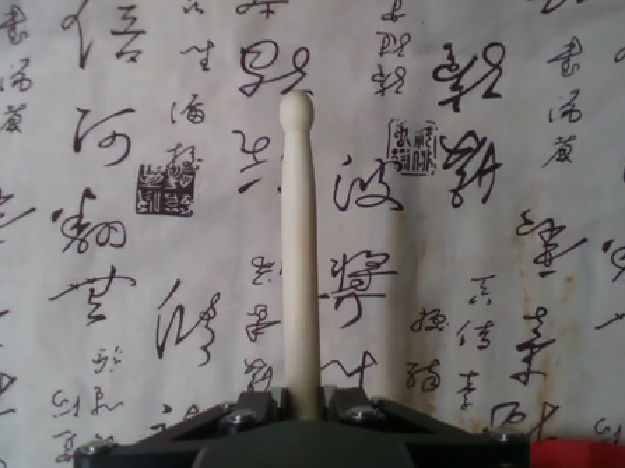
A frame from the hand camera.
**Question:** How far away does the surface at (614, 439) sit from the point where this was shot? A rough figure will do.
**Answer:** 14 inches

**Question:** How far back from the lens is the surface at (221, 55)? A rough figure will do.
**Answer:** 14 inches

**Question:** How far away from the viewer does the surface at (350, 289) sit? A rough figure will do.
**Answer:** 14 inches

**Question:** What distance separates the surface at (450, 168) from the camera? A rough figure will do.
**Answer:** 14 inches

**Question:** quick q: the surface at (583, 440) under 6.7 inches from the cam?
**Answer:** no

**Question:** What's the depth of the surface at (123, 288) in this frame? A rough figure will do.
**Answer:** 14 inches

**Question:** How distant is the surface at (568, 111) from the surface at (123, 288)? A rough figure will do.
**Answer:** 10 inches

